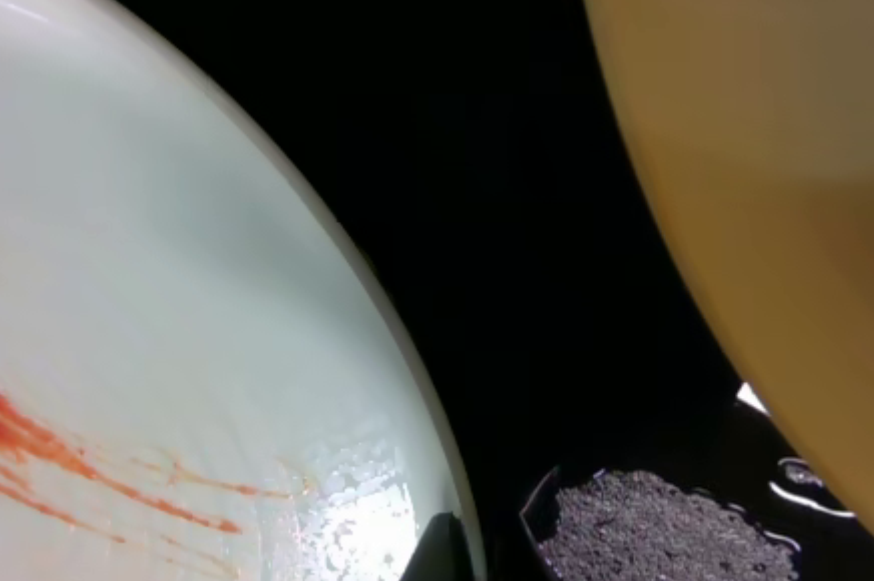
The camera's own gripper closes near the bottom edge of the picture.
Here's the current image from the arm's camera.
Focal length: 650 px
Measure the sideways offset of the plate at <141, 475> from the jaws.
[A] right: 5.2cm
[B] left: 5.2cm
B
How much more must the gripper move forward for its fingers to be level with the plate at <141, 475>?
1.4cm
